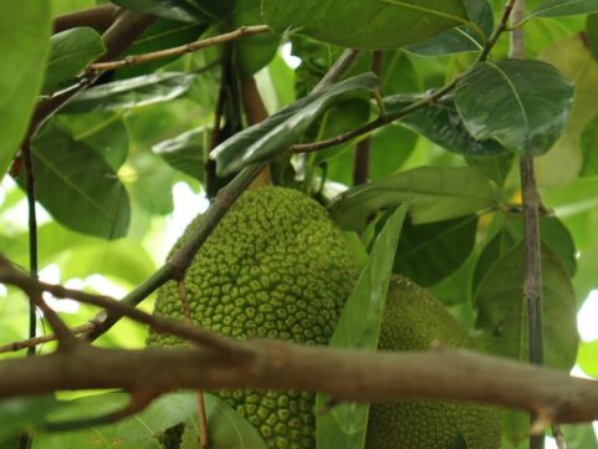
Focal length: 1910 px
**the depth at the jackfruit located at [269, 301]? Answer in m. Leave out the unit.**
1.92

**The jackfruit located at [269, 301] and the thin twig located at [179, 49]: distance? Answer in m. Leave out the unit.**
0.29

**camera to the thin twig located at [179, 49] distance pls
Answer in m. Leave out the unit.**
2.01

